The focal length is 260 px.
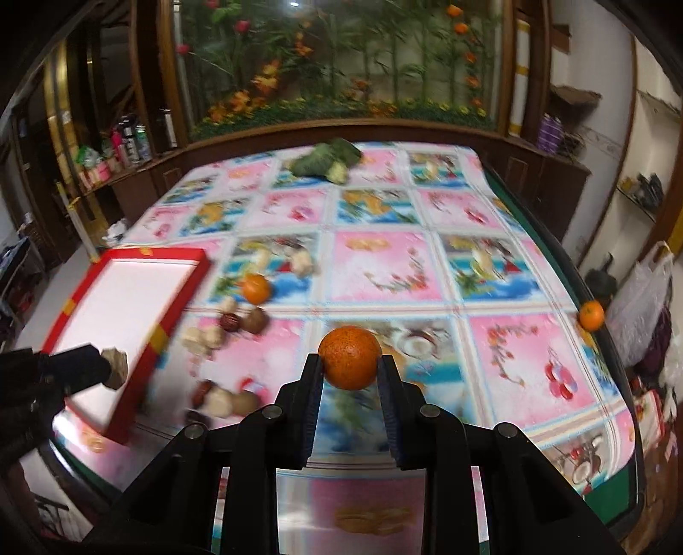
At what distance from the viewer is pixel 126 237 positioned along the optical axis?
0.39 m

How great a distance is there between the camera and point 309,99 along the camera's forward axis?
106.5 centimetres

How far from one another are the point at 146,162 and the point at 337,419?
1.79 meters

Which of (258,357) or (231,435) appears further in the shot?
(258,357)

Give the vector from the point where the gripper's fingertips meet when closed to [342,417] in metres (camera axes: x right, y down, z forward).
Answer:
(-0.006, 0.059, 0.058)

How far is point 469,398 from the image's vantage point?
0.620ft

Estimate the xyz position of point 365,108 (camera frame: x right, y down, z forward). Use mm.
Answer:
(88, -919, 1074)

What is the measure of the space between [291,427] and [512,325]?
9.99 inches

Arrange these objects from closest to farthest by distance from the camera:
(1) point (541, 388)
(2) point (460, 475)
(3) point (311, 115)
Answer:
(2) point (460, 475) → (1) point (541, 388) → (3) point (311, 115)

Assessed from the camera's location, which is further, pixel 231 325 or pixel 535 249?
pixel 535 249

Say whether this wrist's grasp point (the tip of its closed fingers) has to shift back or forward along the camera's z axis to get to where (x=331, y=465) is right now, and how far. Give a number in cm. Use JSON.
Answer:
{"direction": "forward", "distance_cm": 2.9}

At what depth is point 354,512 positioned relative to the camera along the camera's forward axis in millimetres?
132

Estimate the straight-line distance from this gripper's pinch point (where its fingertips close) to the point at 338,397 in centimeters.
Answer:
8.5

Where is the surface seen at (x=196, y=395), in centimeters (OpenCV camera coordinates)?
(-13.0, 8.8, 18.6)

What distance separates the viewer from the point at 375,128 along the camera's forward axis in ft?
3.60

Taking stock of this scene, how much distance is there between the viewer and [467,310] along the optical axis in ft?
0.84

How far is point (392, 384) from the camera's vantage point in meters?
0.09

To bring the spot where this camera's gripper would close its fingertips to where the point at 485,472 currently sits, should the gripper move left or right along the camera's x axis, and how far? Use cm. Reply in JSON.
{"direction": "right", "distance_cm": 3.7}

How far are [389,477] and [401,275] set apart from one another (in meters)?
0.21

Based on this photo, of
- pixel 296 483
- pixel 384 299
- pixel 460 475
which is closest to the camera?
pixel 460 475

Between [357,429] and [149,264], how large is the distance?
0.38 metres

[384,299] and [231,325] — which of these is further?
[384,299]

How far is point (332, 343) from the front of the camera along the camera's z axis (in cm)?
12.8

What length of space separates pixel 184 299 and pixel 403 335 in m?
0.25

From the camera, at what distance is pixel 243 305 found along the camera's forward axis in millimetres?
271

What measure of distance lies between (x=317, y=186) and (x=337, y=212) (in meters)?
0.12

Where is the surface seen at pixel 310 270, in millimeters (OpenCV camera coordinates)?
(-42, -25, 290)
